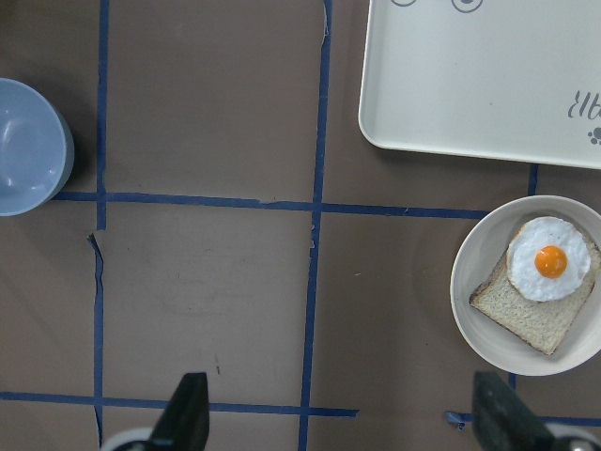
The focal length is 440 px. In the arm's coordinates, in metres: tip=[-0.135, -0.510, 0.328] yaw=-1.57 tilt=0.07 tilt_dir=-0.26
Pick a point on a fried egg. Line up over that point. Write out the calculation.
Fried egg: pixel (547, 253)
Going straight down, the gripper lands at: (311, 265)
Error right in the picture ~ 0.252 m
Error up in the picture ~ 0.011 m
Picture right, in the arm's axes = (cos(yaw), sin(yaw)) = (cos(-1.57), sin(-1.57)) = (0.001, -1.000)
Picture up, in the arm's axes = (-sin(yaw), cos(yaw)) = (1.000, 0.001)
Move = error right * picture right + error up * picture up = 0.252 * (0.001, -1.000) + 0.011 * (1.000, 0.001) = (0.011, -0.252) m
Goal = tip + move = (-0.135, -0.510) + (0.011, -0.252) = (-0.124, -0.762) m
Length of the move = sqrt(0.011**2 + (-0.252)**2) = 0.252 m
Lined up before moving (within 0.02 m)? 0.252 >= 0.02, so no
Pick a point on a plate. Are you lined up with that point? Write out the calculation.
Plate: pixel (485, 244)
Going straight down, the gripper lands at: (311, 265)
Error right in the picture ~ 0.195 m
Error up in the picture ~ 0.020 m
Picture right, in the arm's axes = (cos(yaw), sin(yaw)) = (cos(-1.57), sin(-1.57)) = (0.001, -1.000)
Picture up, in the arm's axes = (-sin(yaw), cos(yaw)) = (1.000, 0.001)
Move = error right * picture right + error up * picture up = 0.195 * (0.001, -1.000) + 0.020 * (1.000, 0.001) = (0.020, -0.195) m
Goal = tip + move = (-0.135, -0.510) + (0.020, -0.195) = (-0.115, -0.705) m
Length of the move = sqrt(0.020**2 + (-0.195)**2) = 0.196 m
Lined up (within 0.02 m)? 0.196 >= 0.02, so no
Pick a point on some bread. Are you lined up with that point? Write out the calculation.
Bread: pixel (541, 323)
Going straight down, the gripper lands at: (311, 265)
Error right in the picture ~ 0.253 m
Error up in the picture ~ -0.068 m
Picture right, in the arm's axes = (cos(yaw), sin(yaw)) = (cos(-1.57), sin(-1.57)) = (0.001, -1.000)
Picture up, in the arm's axes = (-sin(yaw), cos(yaw)) = (1.000, 0.001)
Move = error right * picture right + error up * picture up = 0.253 * (0.001, -1.000) + (-0.068) * (1.000, 0.001) = (-0.068, -0.253) m
Goal = tip + move = (-0.135, -0.510) + (-0.068, -0.253) = (-0.203, -0.763) m
Length of the move = sqrt((-0.068)**2 + (-0.253)**2) = 0.262 m
Lined up (within 0.02 m)? 0.262 >= 0.02, so no
